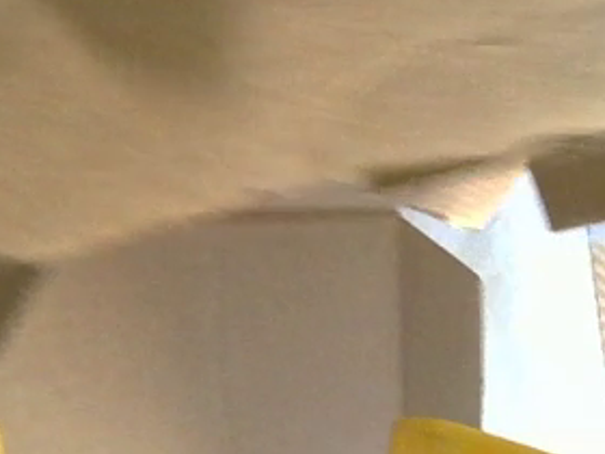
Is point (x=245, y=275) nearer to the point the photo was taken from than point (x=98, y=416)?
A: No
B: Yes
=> A
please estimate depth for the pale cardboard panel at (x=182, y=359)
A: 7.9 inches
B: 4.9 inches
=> A
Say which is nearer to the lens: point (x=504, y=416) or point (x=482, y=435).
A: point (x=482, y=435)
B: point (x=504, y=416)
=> A
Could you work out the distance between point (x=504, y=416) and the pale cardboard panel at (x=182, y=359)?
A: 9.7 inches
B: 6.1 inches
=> A
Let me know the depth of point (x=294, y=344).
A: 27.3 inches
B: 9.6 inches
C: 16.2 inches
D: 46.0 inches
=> B
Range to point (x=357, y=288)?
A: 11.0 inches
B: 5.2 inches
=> A
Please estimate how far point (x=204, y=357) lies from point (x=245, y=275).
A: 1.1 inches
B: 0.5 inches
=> A
